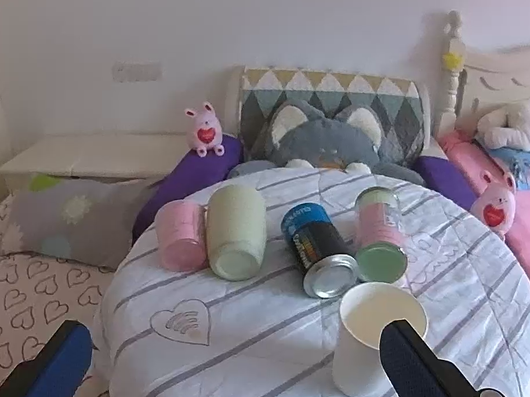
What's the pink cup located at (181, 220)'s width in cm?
5.7
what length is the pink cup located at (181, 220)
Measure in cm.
8.7
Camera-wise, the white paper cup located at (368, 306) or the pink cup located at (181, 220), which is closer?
white paper cup
